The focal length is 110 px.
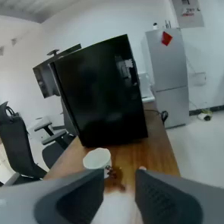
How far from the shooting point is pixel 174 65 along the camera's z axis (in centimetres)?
137.5

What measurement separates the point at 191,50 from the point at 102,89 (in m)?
1.902

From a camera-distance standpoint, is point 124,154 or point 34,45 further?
point 34,45

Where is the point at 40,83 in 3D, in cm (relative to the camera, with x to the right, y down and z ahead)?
(-148.9, -60.9, 215.3)

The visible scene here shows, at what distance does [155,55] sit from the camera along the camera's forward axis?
4.473 ft

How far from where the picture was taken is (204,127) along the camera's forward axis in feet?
4.982

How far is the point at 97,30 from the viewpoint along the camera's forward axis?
1895 millimetres

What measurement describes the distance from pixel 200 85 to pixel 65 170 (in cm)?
224.4

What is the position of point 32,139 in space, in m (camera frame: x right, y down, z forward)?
(-2.452, 0.824, 3.103)

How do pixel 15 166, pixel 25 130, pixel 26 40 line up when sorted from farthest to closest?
pixel 26 40 → pixel 15 166 → pixel 25 130

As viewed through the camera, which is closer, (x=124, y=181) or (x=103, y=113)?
(x=124, y=181)

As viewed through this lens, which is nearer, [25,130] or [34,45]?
[25,130]

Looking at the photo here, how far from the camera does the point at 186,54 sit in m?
1.539

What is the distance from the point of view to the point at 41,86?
2.180 m

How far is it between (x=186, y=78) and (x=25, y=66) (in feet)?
11.746

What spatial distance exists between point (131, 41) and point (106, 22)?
0.600 m

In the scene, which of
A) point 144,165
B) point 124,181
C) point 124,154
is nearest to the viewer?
point 124,181

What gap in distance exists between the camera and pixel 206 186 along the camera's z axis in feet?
0.188

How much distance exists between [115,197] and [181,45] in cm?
175.2

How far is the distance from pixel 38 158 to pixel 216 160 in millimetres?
2992

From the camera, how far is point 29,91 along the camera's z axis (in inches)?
108.03

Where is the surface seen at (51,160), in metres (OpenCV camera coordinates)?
(-0.640, 0.502, 1.063)

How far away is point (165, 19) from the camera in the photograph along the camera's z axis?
1550mm
